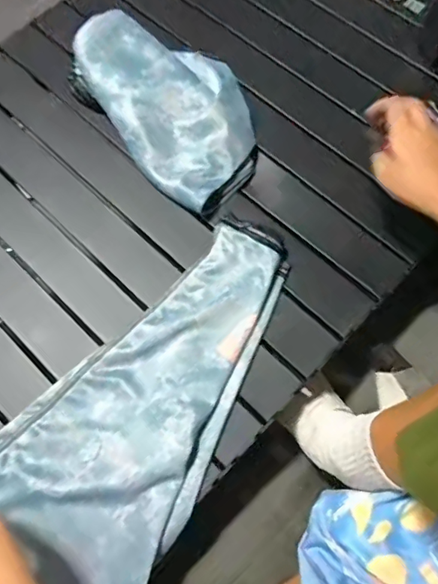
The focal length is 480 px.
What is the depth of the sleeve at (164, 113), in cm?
56.7
